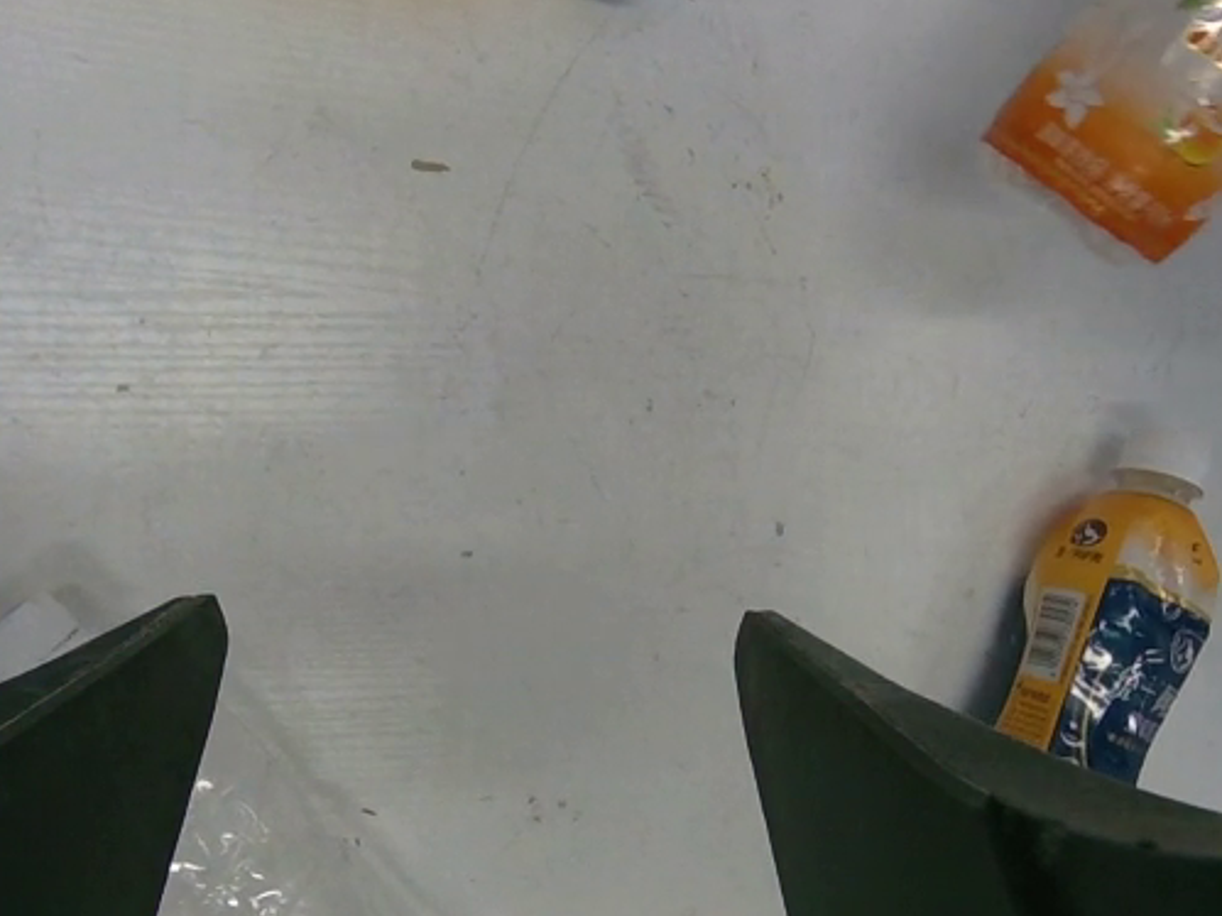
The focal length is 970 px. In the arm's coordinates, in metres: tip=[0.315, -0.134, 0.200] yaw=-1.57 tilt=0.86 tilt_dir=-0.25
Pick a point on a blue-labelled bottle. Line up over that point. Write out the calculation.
Blue-labelled bottle: pixel (1108, 630)
Spot straight below the gripper: (348, 533)
Error right in the image ≈ 0.273 m
Error up in the image ≈ -0.036 m
Image right, in the arm's axes = (cos(yaw), sin(yaw)) = (cos(-1.57), sin(-1.57)) = (0.001, -1.000)
Image up, in the arm's axes = (-sin(yaw), cos(yaw)) = (1.000, 0.001)
Move = error right · image right + error up · image up = 0.273 · (0.001, -1.000) + (-0.036) · (1.000, 0.001) = (-0.036, -0.273) m
New position = tip + move = (0.315, -0.134) + (-0.036, -0.273) = (0.279, -0.407) m
Distance to move = √((-0.036)² + (-0.273)²) = 0.275 m
Already lined up (within 0.02 m)? 0.275 ≥ 0.02, so no
